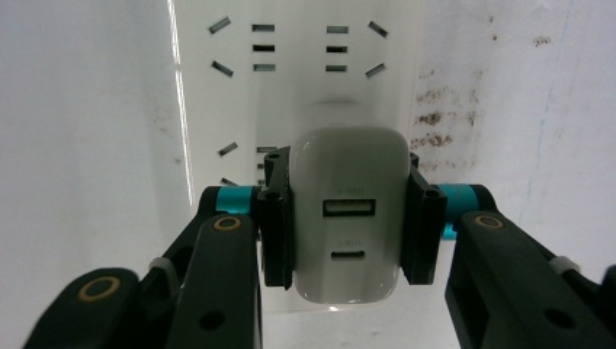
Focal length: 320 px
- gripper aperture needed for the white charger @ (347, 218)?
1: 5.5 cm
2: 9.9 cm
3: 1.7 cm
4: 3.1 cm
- 4
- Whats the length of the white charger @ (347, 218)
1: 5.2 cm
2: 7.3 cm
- 1
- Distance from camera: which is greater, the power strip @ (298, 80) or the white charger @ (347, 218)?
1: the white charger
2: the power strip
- 2
